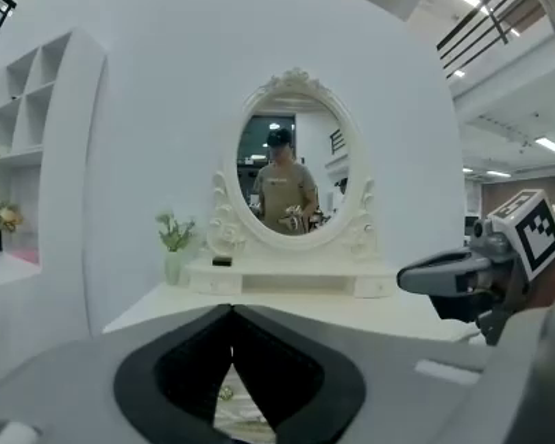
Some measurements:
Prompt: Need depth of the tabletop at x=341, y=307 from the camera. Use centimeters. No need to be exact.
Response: Close to 64 cm.

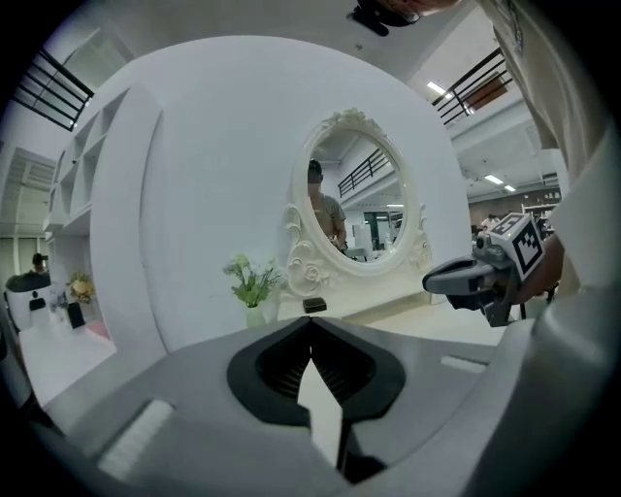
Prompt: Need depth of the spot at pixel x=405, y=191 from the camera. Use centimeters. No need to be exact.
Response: Close to 60 cm.

